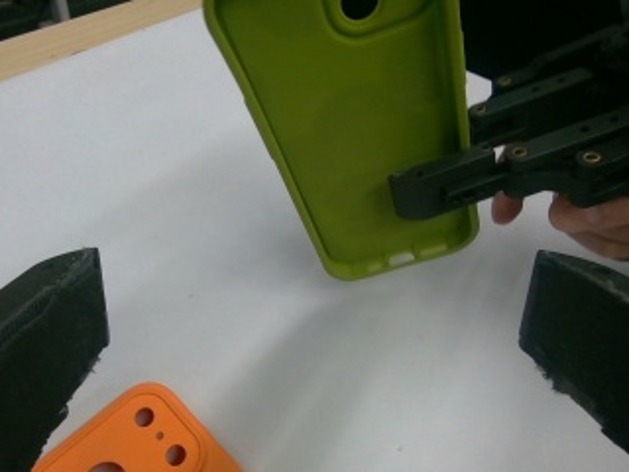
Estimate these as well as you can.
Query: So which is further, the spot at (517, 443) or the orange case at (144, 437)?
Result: The spot at (517, 443).
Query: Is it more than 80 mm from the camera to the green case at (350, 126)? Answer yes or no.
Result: Yes.
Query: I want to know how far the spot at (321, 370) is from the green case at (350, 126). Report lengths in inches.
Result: Roughly 4.7 in.
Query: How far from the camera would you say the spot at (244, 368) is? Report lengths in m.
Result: Roughly 0.207 m.
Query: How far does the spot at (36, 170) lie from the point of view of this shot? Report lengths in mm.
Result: Roughly 258 mm.
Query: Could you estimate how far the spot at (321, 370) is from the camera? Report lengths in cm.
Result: Roughly 21.6 cm.
